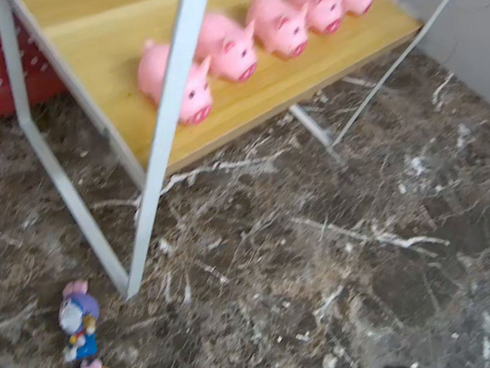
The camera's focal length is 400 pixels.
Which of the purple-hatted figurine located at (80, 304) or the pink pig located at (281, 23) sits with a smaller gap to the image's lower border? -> The purple-hatted figurine
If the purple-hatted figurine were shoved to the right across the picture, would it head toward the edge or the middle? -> The middle
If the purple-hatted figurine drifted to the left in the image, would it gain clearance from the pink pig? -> Yes
